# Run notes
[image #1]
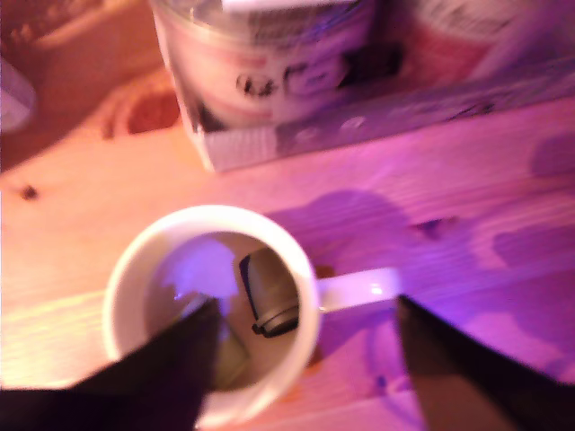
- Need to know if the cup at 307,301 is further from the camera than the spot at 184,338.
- yes
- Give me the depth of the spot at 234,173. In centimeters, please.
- 25.7 centimetres
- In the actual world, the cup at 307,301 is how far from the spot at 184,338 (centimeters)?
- 6.2 centimetres
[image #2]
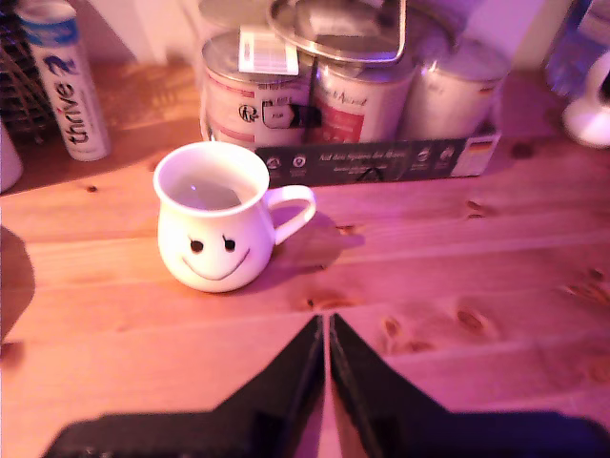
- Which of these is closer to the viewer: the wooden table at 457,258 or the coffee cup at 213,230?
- the coffee cup
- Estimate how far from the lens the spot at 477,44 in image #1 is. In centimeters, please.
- 17.9 centimetres
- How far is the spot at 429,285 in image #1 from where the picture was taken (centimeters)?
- 24.2 centimetres
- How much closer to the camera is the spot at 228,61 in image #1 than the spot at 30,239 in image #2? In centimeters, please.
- 21.2 centimetres
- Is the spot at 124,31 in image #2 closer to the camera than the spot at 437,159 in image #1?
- no
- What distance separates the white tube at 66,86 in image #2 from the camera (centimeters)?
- 38.4 centimetres
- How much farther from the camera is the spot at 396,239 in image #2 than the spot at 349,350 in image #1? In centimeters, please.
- 17.5 centimetres
